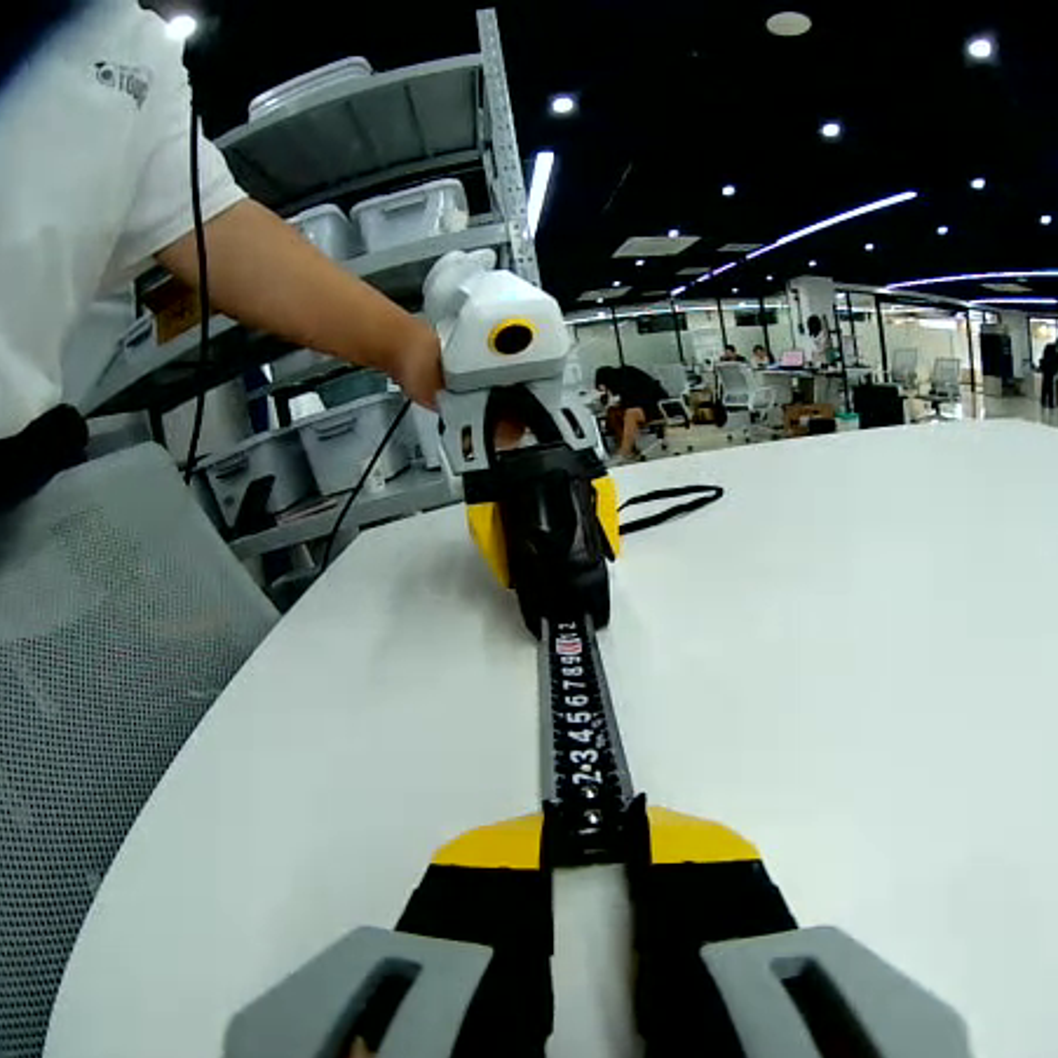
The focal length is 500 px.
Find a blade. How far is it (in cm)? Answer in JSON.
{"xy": [587, 784], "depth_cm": 13.0}
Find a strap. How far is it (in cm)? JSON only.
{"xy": [709, 493], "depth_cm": 42.8}
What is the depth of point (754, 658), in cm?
19.0
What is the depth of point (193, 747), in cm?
17.8
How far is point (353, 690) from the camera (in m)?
0.215
